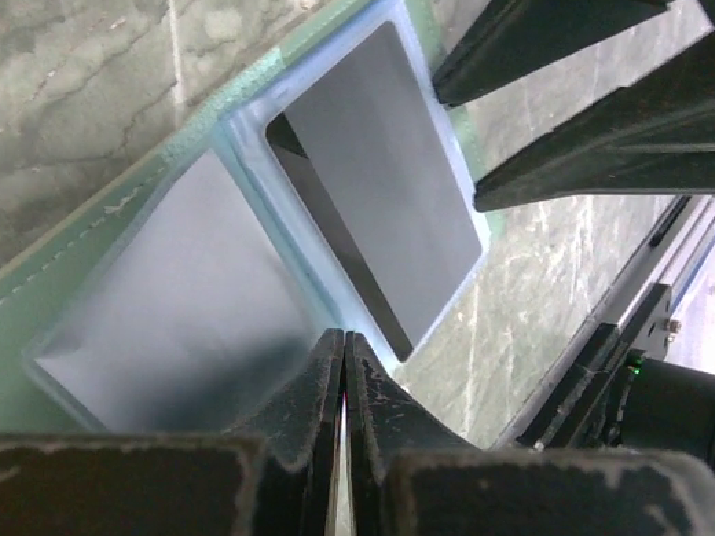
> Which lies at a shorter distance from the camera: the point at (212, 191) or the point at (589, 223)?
The point at (212, 191).
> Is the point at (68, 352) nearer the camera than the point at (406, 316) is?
Yes.
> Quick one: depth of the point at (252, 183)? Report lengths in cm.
About 12.6 cm.
